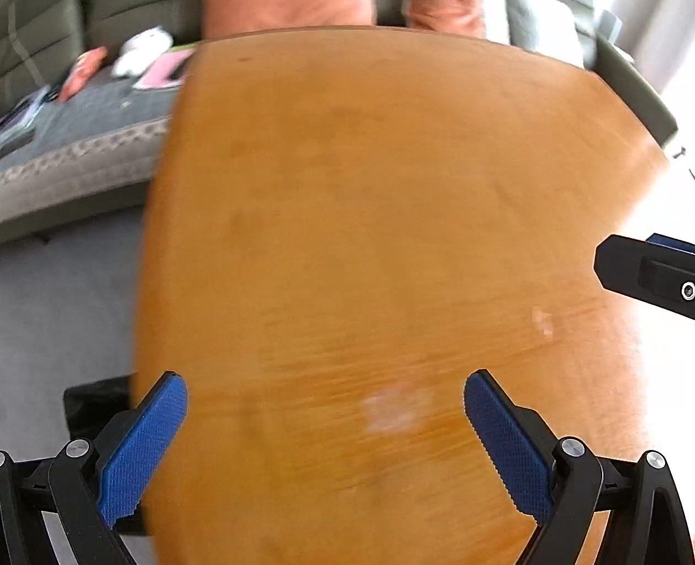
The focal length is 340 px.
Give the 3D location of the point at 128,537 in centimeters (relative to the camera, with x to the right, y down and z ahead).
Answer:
(-56.8, 67.5, 57.2)

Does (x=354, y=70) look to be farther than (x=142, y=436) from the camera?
Yes

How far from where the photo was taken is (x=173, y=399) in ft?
0.318

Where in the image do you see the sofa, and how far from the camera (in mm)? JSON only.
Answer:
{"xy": [49, 146], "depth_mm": 607}

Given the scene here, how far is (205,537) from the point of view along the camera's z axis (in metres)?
0.136

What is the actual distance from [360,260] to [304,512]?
0.155 meters

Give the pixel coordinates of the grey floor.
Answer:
(22, 334)

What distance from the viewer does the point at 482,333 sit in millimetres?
206

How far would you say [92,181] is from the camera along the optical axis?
68.3 cm

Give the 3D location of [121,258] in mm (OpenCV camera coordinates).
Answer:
(-738, -83, 944)

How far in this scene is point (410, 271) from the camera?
0.724ft

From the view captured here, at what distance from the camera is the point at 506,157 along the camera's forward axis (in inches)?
11.28

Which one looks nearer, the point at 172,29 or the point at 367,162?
the point at 367,162

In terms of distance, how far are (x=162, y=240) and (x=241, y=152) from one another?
98 mm

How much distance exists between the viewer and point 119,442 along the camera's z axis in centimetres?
6.5

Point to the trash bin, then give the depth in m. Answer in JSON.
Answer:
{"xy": [98, 406], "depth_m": 0.596}

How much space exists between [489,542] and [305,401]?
0.469 feet

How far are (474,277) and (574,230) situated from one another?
0.427 feet

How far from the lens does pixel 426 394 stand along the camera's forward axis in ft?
0.610

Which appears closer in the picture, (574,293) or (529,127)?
(574,293)

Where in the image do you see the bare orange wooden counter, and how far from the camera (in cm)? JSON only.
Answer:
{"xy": [382, 267], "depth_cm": 22.0}
